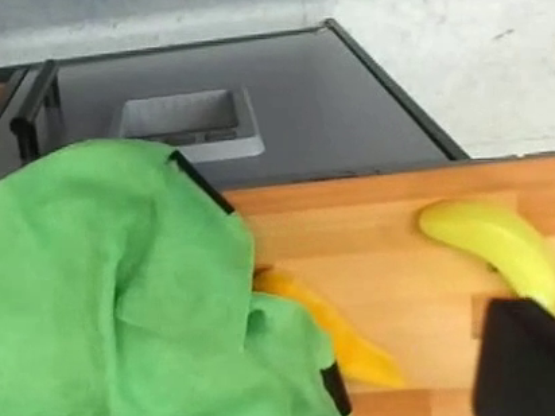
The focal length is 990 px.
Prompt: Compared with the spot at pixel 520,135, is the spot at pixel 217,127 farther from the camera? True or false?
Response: false

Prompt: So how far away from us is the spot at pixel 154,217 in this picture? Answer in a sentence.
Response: The spot at pixel 154,217 appears at a camera distance of 0.575 m.

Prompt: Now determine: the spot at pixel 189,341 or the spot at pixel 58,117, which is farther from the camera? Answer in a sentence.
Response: As for the spot at pixel 189,341 and the spot at pixel 58,117, the farther away is the spot at pixel 58,117.

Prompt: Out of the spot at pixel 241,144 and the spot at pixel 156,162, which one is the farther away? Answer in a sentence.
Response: Between the spot at pixel 156,162 and the spot at pixel 241,144, the one that lies farther from the camera is the spot at pixel 241,144.

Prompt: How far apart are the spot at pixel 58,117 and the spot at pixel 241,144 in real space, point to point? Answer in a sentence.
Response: The segment joining the spot at pixel 58,117 and the spot at pixel 241,144 has a length of 0.248 m.

